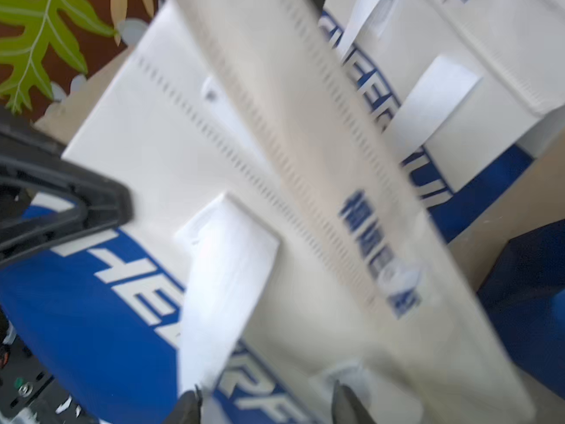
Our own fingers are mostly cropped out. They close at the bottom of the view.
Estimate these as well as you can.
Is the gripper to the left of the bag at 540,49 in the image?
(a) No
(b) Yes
b
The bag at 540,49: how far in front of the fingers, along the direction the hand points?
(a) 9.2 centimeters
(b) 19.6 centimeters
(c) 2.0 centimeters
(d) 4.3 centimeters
a
